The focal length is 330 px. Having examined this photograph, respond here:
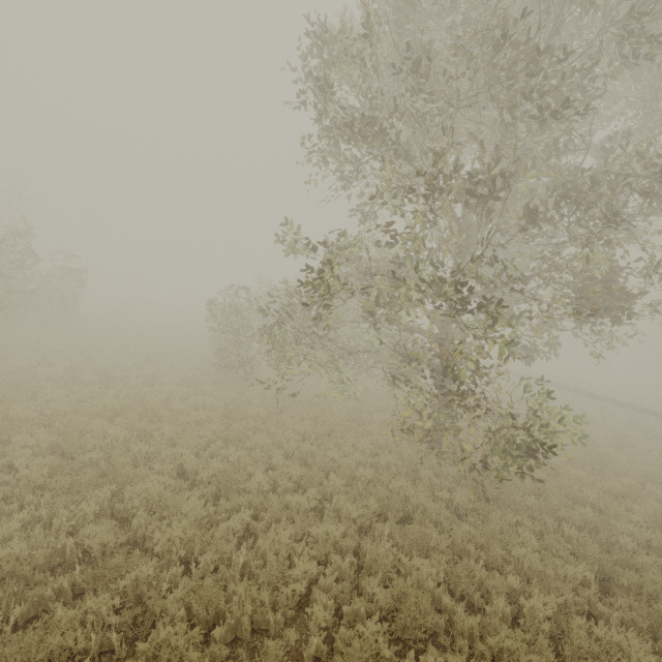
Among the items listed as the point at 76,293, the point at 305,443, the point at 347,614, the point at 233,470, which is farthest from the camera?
the point at 76,293

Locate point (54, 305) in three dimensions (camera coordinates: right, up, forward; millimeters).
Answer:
(-17254, 1580, 20641)

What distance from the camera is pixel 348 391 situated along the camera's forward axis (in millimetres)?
8578

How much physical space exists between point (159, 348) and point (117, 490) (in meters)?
13.8

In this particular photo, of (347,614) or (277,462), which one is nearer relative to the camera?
(347,614)

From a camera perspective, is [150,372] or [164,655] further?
[150,372]

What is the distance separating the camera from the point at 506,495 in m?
8.47

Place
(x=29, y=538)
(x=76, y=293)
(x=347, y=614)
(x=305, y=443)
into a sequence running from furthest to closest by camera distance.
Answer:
(x=76, y=293) → (x=305, y=443) → (x=29, y=538) → (x=347, y=614)

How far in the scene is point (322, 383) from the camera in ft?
57.6

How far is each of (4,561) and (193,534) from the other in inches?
92.4

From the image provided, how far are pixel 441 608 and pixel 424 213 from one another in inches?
253

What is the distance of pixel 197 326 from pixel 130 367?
15.7m

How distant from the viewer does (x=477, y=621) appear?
16.0ft

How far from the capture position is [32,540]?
5008 mm

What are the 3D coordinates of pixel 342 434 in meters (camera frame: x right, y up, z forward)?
(0.41, -3.58, 11.40)

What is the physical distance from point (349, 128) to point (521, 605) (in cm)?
851

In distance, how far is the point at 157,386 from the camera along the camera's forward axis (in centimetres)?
1279

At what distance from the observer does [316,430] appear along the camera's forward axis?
10.6 meters

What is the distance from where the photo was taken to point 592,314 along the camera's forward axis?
529cm

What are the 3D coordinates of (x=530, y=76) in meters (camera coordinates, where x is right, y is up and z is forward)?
(3.38, 4.33, 5.62)

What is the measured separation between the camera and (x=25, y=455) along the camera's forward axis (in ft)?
23.7
